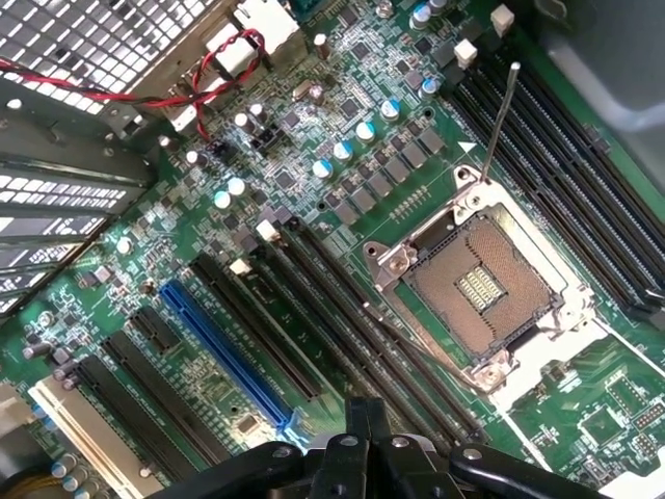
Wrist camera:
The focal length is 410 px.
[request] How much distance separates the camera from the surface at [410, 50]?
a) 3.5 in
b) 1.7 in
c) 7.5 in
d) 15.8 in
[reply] c
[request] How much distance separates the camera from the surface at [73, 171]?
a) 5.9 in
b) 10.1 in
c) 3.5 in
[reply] a
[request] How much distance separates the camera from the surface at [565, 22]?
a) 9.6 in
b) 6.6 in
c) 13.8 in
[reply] b
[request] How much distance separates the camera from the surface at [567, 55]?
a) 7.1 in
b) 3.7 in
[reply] a
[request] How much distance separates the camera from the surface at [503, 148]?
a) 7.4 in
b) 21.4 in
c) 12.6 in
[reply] a
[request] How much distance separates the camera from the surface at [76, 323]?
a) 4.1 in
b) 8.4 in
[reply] b
